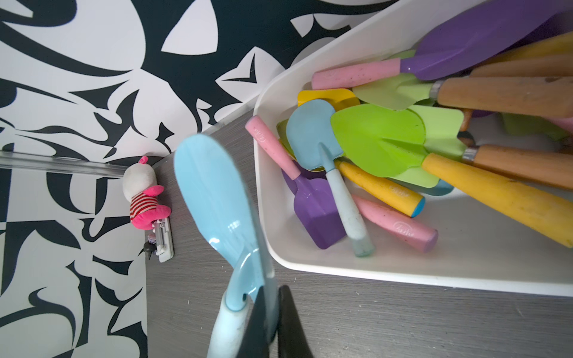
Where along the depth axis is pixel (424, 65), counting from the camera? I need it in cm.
roughly 20.1 centimeters
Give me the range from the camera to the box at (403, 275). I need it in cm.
roughly 18.2 centimeters
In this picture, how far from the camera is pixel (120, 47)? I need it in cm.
roughly 29.8 centimeters
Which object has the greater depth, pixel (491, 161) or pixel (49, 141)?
pixel (49, 141)
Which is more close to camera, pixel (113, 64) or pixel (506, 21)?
pixel (506, 21)
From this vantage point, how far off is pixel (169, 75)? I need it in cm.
roughly 36.1 centimeters
